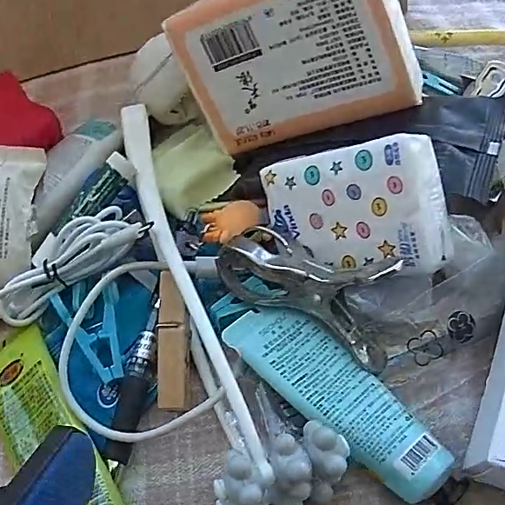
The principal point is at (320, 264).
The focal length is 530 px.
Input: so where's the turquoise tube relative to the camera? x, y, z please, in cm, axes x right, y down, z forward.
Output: [1.0, 4.4, 20.1]
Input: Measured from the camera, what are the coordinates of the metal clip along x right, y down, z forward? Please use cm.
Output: [-0.6, 0.4, 20.8]
